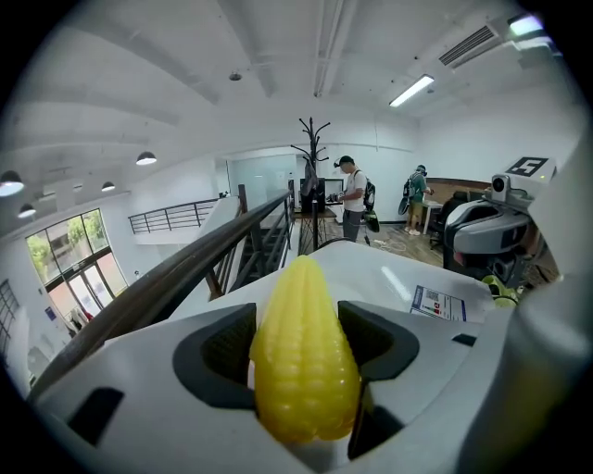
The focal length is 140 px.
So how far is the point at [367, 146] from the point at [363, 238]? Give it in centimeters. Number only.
240
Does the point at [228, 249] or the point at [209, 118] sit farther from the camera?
point at [209, 118]
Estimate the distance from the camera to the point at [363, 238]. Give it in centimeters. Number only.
283
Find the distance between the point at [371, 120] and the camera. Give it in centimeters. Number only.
276
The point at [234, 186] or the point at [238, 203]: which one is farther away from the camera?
point at [234, 186]
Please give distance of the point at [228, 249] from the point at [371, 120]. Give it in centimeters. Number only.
435
